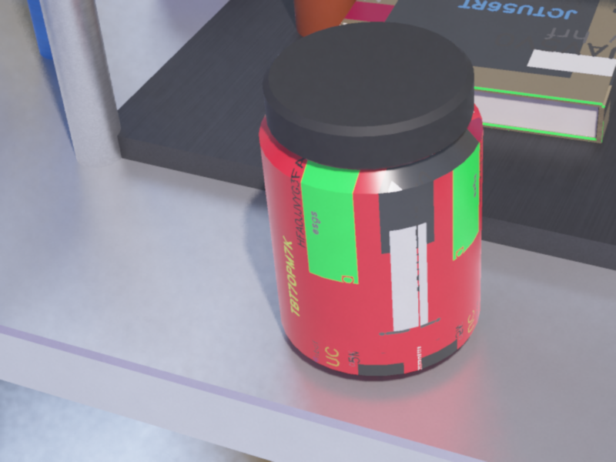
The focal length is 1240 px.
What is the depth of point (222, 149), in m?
0.501
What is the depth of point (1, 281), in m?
0.464
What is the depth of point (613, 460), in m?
0.376
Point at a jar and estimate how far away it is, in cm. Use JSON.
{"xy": [374, 195], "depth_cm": 35.7}
